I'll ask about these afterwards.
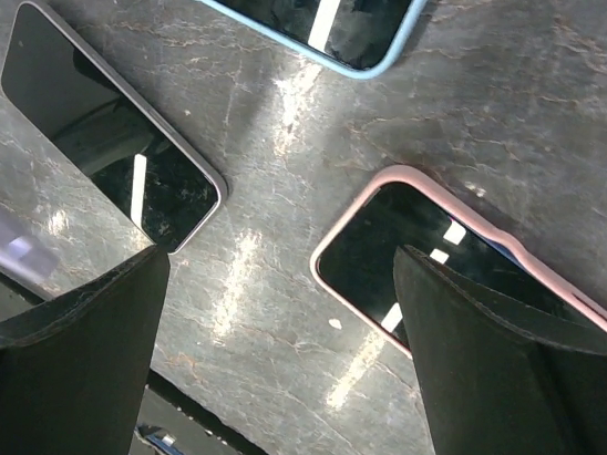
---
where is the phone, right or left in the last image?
Left
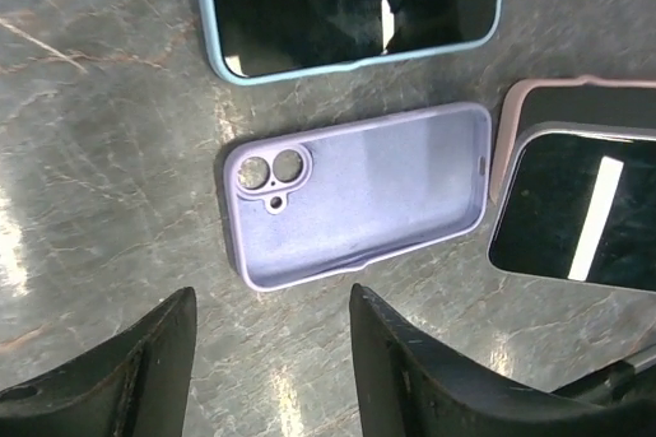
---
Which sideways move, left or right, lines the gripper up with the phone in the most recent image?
Right
